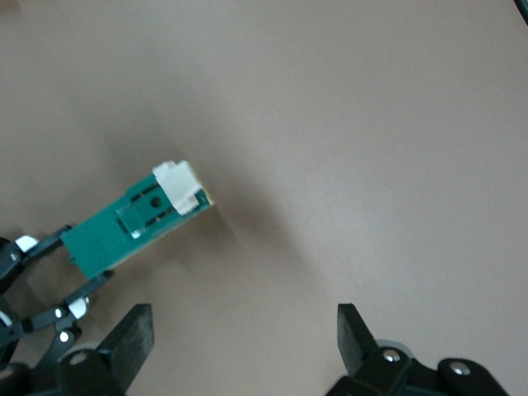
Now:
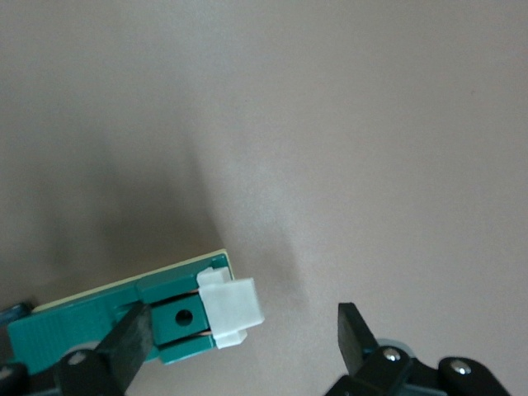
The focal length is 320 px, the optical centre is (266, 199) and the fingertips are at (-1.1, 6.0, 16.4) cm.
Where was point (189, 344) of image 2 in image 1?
[163, 218]
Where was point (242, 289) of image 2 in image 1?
[181, 170]
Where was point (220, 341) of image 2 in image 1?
[179, 209]
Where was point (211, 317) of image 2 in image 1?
[169, 195]
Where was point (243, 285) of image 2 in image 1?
[181, 167]
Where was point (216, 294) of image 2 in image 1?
[167, 178]
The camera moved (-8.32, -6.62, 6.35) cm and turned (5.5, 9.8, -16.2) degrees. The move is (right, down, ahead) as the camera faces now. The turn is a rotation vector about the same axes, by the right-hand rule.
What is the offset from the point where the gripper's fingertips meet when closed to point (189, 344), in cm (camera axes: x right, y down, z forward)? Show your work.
Match in image 1: (163, 218)
Lens distortion: small
Without the rotation = (163, 218) rotated by (-5.5, -9.8, 16.2) degrees = (92, 211)
Disparity in y = 211 - 344 = -133 px
Pixels from centre = 211 - 199 = 12 px
Depth = (focal length · move down - pixels from centre · move ahead) / disparity = (320 · (-6.62) - 12 · 6.35) / (-133) = (-2118.4 - 76.2) / (-133) = -2194.6 / (-133) = 16.5 cm
Right of the camera = (x - centre x) · depth / focal length = (189 - 266) · 16.5 / 320 = -4.0 cm
Down from the camera = (y - centre y) · depth / focal length = (344 - 199) · 16.5 / 320 = 7.5 cm
From the fingertips = (right, down, depth) - fingertips = (-4.0, 7.5, 16.5) - (-1.1, 6.0, 16.4) = (-2.9, 1.5, 0.1) cm
Would closing now pinch that exact spot? maybe
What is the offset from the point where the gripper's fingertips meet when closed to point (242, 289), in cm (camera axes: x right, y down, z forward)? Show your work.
Match in image 1: (181, 170)
Lens distortion: small
Without the rotation = (181, 170) rotated by (-5.5, -9.8, 16.2) degrees = (129, 168)
Disparity in y = 168 - 289 = -121 px
Pixels from centre = 168 - 199 = -31 px
Depth = (focal length · move down - pixels from centre · move ahead) / disparity = (320 · (-6.62) - (-31) · 6.35) / (-121) = (-2118.4 - (-196.85)) / (-121) = -1921.55 / (-121) = 15.9 cm
Right of the camera = (x - centre x) · depth / focal length = (242 - 266) · 15.9 / 320 = -1.2 cm
Down from the camera = (y - centre y) · depth / focal length = (289 - 199) · 15.9 / 320 = 4.5 cm
From the fingertips = (right, down, depth) - fingertips = (-1.2, 4.5, 15.9) - (-1.1, 6.0, 16.4) = (-0.1, -1.5, -0.5) cm
Would closing now pinch that exact spot? maybe
